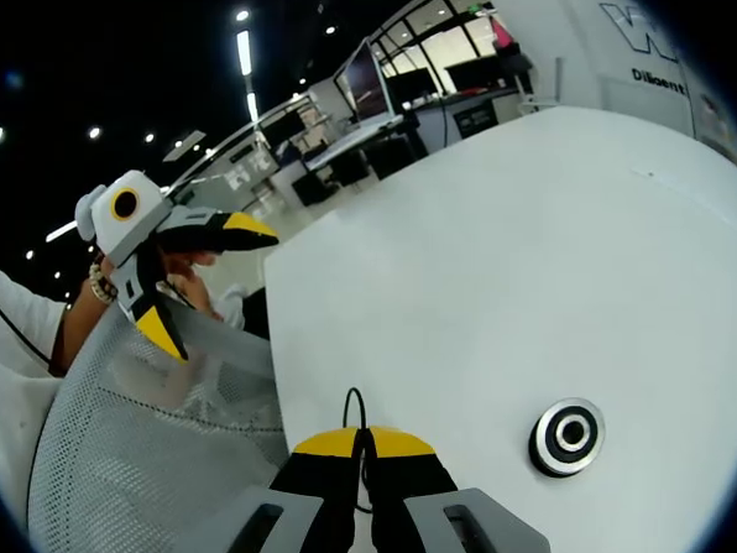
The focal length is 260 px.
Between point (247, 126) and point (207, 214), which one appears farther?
point (247, 126)

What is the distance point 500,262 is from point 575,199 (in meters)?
0.155

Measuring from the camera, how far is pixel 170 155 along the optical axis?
289.8 centimetres

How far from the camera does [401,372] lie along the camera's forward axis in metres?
0.184

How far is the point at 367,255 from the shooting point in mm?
337

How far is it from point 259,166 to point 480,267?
5.003 meters

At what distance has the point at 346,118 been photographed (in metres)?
4.194

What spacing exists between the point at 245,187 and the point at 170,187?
155.7cm

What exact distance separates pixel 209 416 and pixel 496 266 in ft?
1.017

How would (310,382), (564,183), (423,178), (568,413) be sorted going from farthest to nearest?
(423,178) → (564,183) → (310,382) → (568,413)

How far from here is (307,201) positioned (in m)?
3.441

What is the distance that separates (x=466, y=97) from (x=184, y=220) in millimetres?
2129

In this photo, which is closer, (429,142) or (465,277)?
(465,277)

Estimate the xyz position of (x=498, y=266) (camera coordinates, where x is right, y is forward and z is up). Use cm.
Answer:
(12.0, 22.0, 1.1)

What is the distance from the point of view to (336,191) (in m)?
3.430

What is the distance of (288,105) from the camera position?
4.061 metres

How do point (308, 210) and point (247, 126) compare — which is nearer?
point (308, 210)

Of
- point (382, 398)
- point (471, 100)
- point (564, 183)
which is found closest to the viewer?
point (382, 398)

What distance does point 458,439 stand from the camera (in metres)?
0.127

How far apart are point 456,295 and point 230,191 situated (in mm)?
5087

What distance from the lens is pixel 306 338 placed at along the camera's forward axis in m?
0.265

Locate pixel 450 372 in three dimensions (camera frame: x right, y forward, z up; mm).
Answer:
(57, 166, -66)

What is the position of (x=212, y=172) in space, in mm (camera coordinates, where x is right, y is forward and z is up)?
(-2905, 3997, 2020)
